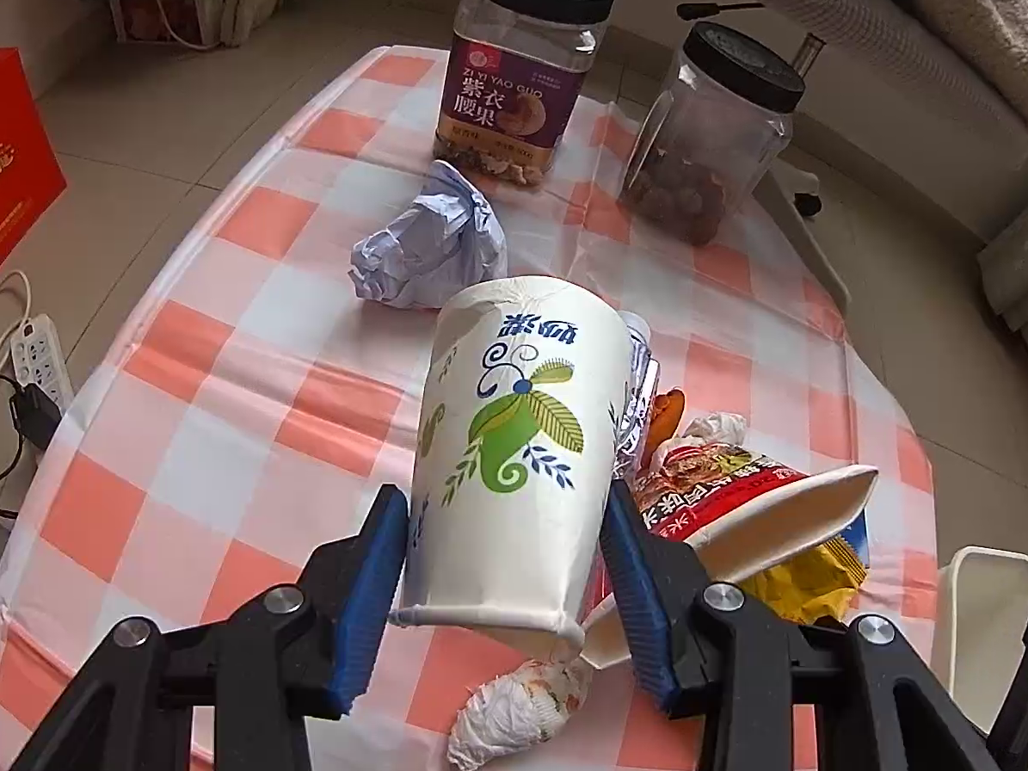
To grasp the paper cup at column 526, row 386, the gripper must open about 0.043 metres.
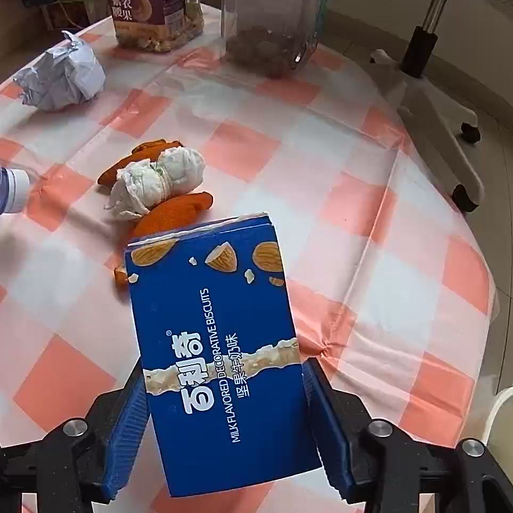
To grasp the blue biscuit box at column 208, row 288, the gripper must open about 0.055 metres.
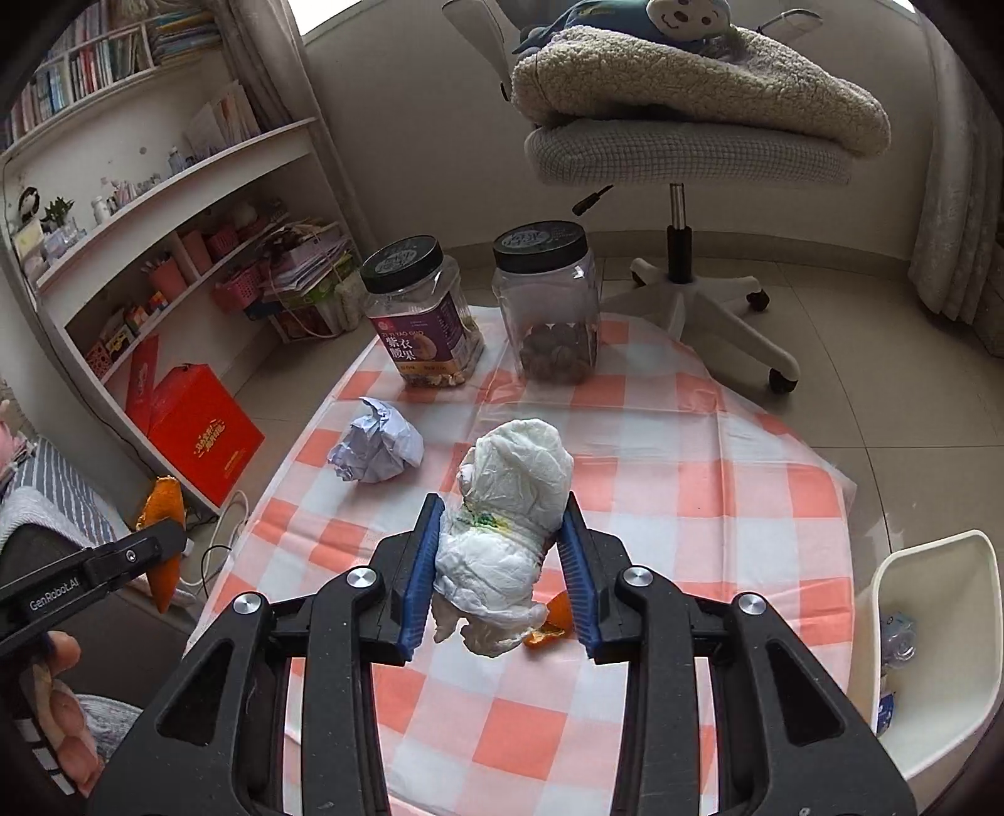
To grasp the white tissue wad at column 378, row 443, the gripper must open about 0.070 metres.
